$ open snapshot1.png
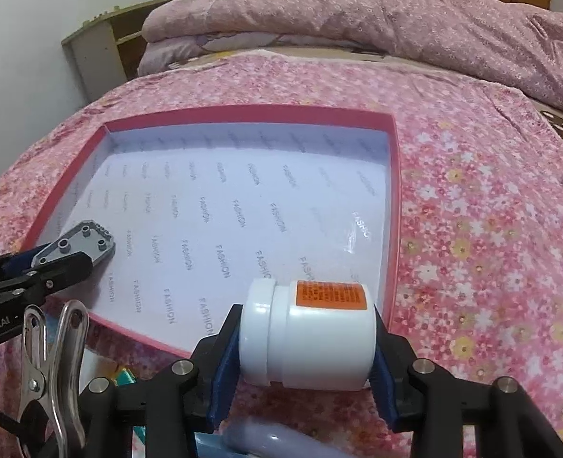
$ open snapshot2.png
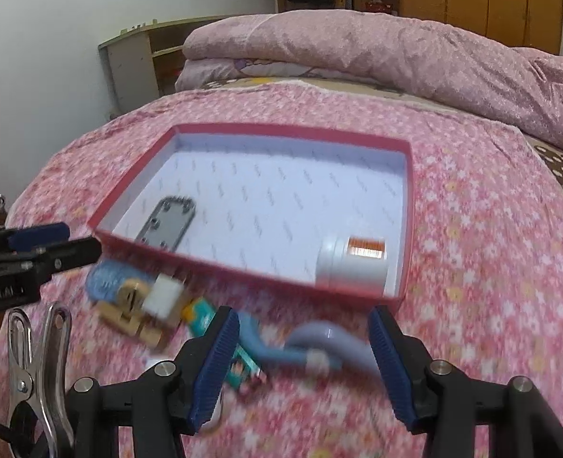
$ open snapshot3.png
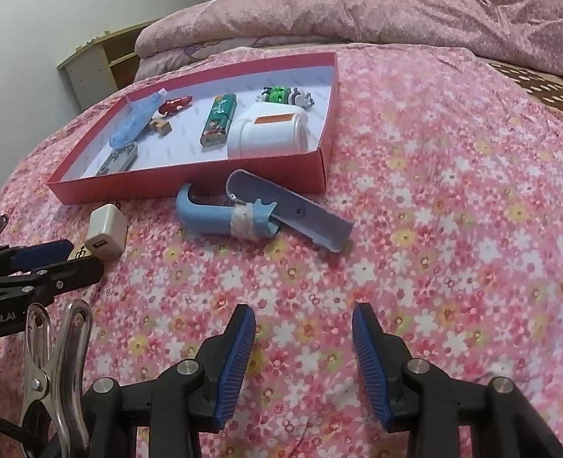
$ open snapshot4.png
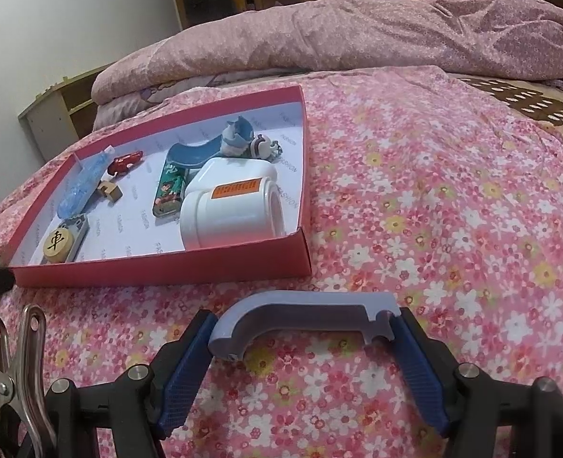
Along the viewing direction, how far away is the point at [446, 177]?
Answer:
About 0.145 metres.
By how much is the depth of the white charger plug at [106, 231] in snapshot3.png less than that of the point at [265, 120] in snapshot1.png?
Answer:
0.047 metres.
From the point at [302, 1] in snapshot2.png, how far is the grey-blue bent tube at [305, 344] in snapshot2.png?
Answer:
About 3.558 metres.
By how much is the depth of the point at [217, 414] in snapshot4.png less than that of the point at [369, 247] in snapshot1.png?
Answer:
0.059 metres.
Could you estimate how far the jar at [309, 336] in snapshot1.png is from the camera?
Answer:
About 0.086 metres.
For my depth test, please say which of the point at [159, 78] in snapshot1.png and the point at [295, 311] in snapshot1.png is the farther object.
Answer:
The point at [159, 78] in snapshot1.png.
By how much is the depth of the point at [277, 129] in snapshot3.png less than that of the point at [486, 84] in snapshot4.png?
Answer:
0.234 metres.
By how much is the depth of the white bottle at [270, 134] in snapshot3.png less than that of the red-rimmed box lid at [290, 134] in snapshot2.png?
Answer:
0.146 metres.
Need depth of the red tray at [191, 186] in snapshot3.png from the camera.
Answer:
About 0.184 metres.
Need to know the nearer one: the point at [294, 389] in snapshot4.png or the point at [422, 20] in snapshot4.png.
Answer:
The point at [294, 389] in snapshot4.png.
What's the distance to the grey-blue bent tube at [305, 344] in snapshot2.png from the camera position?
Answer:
About 0.162 metres.
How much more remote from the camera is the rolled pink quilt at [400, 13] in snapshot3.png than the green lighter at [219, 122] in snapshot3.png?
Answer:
About 0.275 metres.
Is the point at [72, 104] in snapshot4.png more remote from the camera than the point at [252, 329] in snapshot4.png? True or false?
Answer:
True.
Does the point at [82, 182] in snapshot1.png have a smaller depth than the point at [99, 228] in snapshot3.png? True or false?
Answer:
False.
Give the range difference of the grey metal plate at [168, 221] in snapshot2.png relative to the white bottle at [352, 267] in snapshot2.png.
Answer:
About 0.092 metres.
